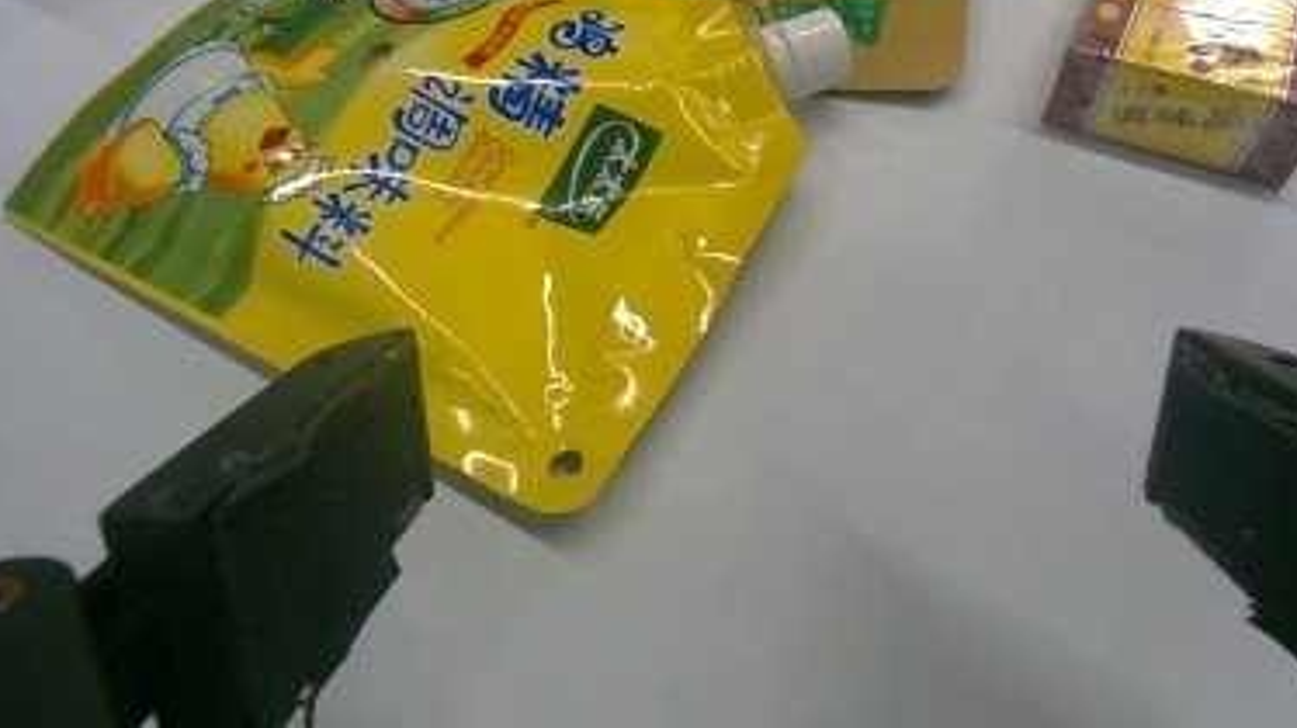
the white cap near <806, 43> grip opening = 2.1 cm
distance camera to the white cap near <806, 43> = 19.7 cm
